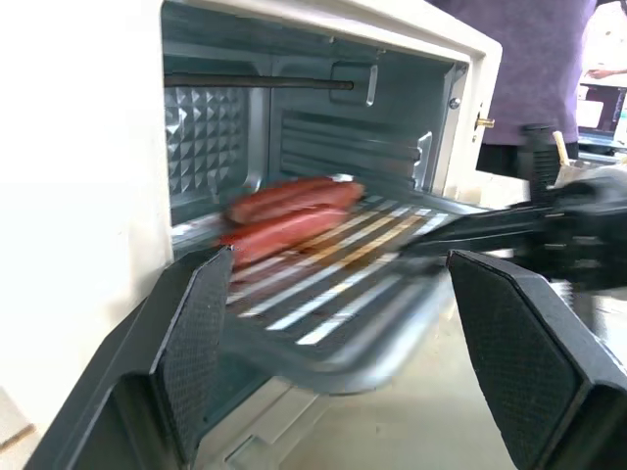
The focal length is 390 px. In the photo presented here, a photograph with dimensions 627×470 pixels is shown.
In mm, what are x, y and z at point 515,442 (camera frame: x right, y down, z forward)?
(38, 38, 71)

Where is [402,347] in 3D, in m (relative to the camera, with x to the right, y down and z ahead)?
(0.031, 0.039, 0.135)

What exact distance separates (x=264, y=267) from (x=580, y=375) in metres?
0.165

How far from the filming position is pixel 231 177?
38.0 centimetres

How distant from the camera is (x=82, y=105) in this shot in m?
0.092

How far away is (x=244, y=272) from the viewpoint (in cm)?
20.1

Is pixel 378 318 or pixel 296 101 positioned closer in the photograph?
pixel 378 318

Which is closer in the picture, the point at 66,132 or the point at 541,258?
the point at 66,132

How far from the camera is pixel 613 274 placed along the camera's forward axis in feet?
0.512

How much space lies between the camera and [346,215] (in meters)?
0.288

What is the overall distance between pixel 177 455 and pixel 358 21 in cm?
15.9

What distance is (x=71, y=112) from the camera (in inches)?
3.66

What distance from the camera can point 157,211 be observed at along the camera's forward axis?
0.098 m

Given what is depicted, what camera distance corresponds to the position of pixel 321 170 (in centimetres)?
38.8

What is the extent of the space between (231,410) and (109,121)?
16.8 centimetres

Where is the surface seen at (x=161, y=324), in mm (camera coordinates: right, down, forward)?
(-26, 15, 65)

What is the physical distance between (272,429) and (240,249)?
3.89 inches

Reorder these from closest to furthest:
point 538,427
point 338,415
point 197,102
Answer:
1. point 538,427
2. point 338,415
3. point 197,102

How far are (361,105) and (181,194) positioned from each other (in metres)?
0.181

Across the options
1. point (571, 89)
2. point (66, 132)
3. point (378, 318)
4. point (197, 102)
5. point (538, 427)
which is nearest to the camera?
point (538, 427)

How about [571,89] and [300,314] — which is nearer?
[300,314]

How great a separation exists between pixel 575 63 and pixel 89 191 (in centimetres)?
96.3

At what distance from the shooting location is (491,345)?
3.15 inches
